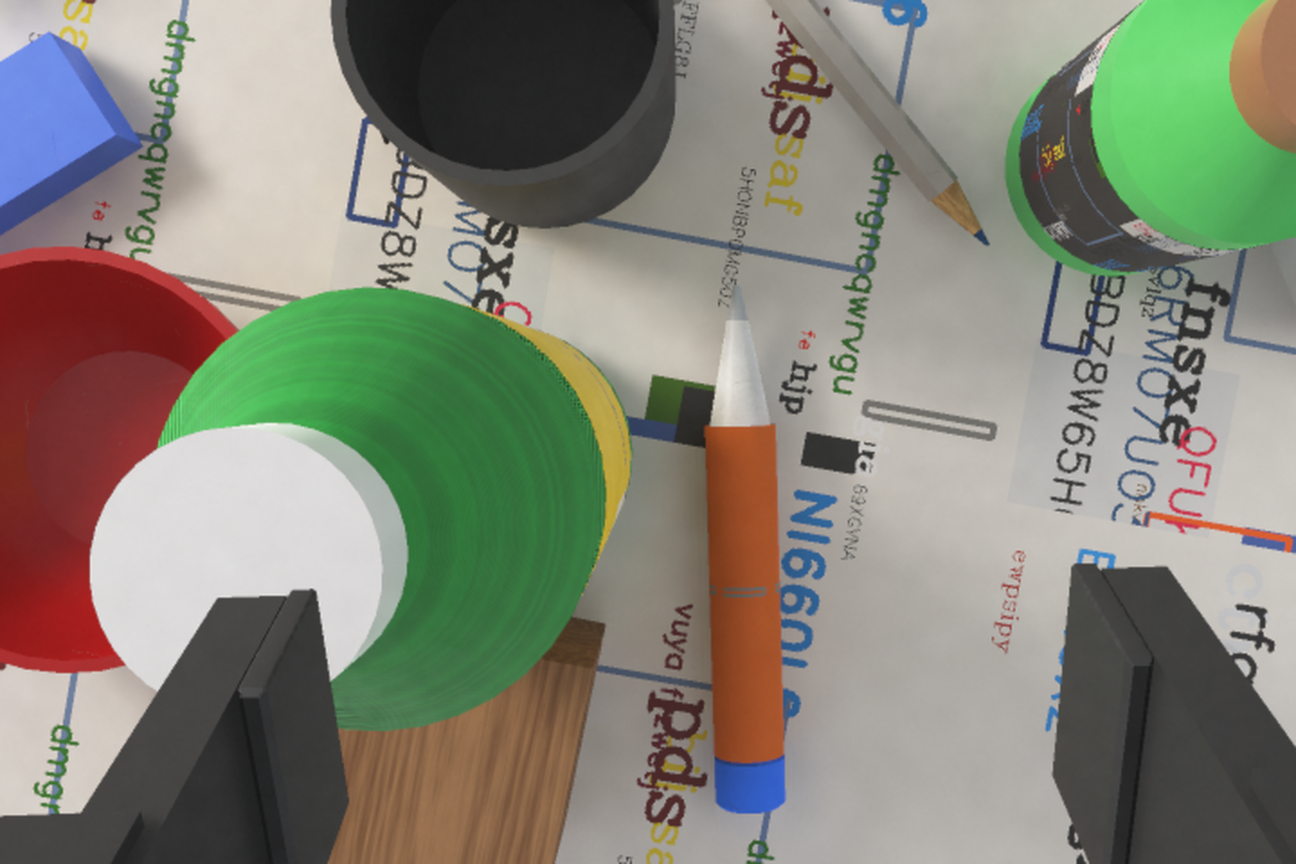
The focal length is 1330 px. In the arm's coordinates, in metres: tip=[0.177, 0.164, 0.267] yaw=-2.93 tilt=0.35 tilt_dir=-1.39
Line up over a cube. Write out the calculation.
Cube: pixel (476, 771)
Where the gripper would land: (686, 475)
Gap right in the image ≈ -0.049 m
Gap up in the image ≈ -0.059 m
Image right, in the arm's axes = (cos(yaw), sin(yaw)) = (cos(-2.93), sin(-2.93)) = (-0.978, -0.210)
Image up, in the arm's axes = (-sin(yaw), cos(yaw)) = (0.210, -0.978)
Move = gap right × image right + gap up × image up = -0.049 × (-0.978, -0.210) + (-0.059) × (0.210, -0.978) = (0.036, 0.068) m
New position = tip + move = (0.177, 0.164) + (0.036, 0.068) = (0.213, 0.232) m
Distance to move = √(0.036² + 0.068²) = 0.077 m
Lined up already (within 0.02 m)? 0.077 ≥ 0.02, so no
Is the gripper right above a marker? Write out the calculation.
Marker: pixel (744, 580)
Where the gripper would land: (686, 475)
Gap right in the image ≈ 0.013 m
Gap up in the image ≈ -0.025 m
Image right, in the arm's axes = (cos(yaw), sin(yaw)) = (cos(-2.93), sin(-2.93)) = (-0.978, -0.210)
Image up, in the arm's axes = (-sin(yaw), cos(yaw)) = (0.210, -0.978)
Move = gap right × image right + gap up × image up = 0.013 × (-0.978, -0.210) + (-0.025) × (0.210, -0.978) = (-0.018, 0.022) m
New position = tip + move = (0.177, 0.164) + (-0.018, 0.022) = (0.159, 0.186) m
Distance to move = √((-0.018)² + 0.022²) = 0.028 m
Lined up (within 0.02 m)? 0.028 ≥ 0.02, so no
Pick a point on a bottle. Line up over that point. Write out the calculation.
Bottle: pixel (332, 526)
Where the gripper would land: (686, 475)
Gap right in the image ≈ -0.038 m
Gap up in the image ≈ 0.011 m, after correcting for the viewing angle (in raw pixels, the point is below the landing spot)
Image right, in the arm's axes = (cos(yaw), sin(yaw)) = (cos(-2.93), sin(-2.93)) = (-0.978, -0.210)
Image up, in the arm's axes = (-sin(yaw), cos(yaw)) = (0.210, -0.978)
Move = gap right × image right + gap up × image up = -0.038 × (-0.978, -0.210) + 0.011 × (0.210, -0.978) = (0.039, -0.003) m
New position = tip + move = (0.177, 0.164) + (0.039, -0.003) = (0.216, 0.161) m
Distance to move = √(0.039² + (-0.003)²) = 0.039 m
Lined up already (within 0.02 m)? 0.039 ≥ 0.02, so no
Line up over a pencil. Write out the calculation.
Pencil: pixel (877, 108)
Where the gripper would land: (686, 475)
Gap right in the image ≈ 0.050 m
Gap up in the image ≈ 0.091 m
Image right, in the arm's axes = (cos(yaw), sin(yaw)) = (cos(-2.93), sin(-2.93)) = (-0.978, -0.210)
Image up, in the arm's axes = (-sin(yaw), cos(yaw)) = (0.210, -0.978)
Move = gap right × image right + gap up × image up = 0.050 × (-0.978, -0.210) + 0.091 × (0.210, -0.978) = (-0.030, -0.099) m
New position = tip + move = (0.177, 0.164) + (-0.030, -0.099) = (0.147, 0.065) m
Distance to move = √((-0.030)² + (-0.099)²) = 0.103 m
Lined up already (within 0.02 m)? 0.103 ≥ 0.02, so no
